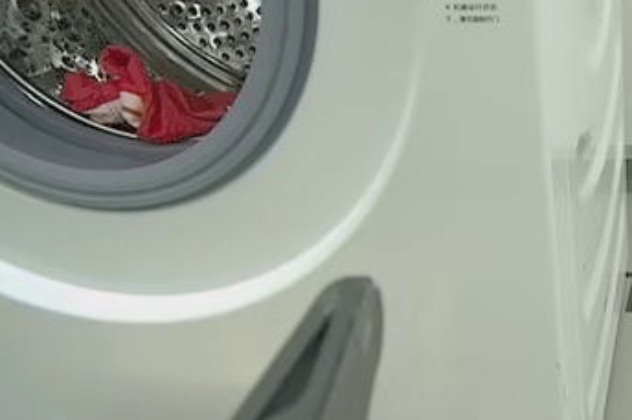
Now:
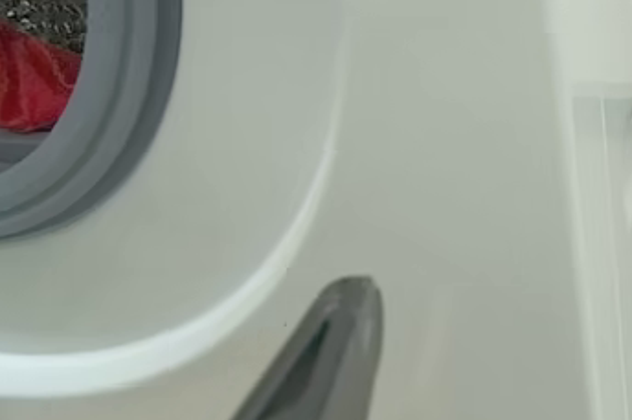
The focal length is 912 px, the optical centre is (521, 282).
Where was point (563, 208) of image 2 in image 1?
[543, 175]
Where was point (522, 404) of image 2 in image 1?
[511, 317]
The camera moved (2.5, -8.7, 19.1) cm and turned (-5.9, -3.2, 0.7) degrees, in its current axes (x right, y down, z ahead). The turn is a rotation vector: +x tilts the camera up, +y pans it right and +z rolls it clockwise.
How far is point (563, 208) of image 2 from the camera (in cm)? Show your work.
Same point in image 1: (543, 175)
Lens distortion: small
Without the rotation = (543, 175) rotated by (5.9, 3.2, -0.7) degrees = (593, 77)
Parallax in y = 77 - 208 = -131 px
Pixels from centre = 77 - 282 = -205 px
Depth = (focal length * move down - pixels from centre * move ahead) / parallax = (912 * (-8.7) - (-205) * 19.1) / (-131) = (-7934.4 - (-3915.5)) / (-131) = -4018.9 / (-131) = 30.7 cm
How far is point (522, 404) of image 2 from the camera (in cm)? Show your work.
Same point in image 1: (511, 317)
Lens distortion: small
Without the rotation = (511, 317) rotated by (5.9, 3.2, -0.7) degrees = (562, 223)
Parallax in y = 223 - 404 = -181 px
Pixels from centre = 223 - 282 = -59 px
Depth = (focal length * move down - pixels from centre * move ahead) / parallax = (912 * (-8.7) - (-59) * 19.1) / (-181) = (-7934.4 - (-1126.9)) / (-181) = -6807.5 / (-181) = 37.6 cm
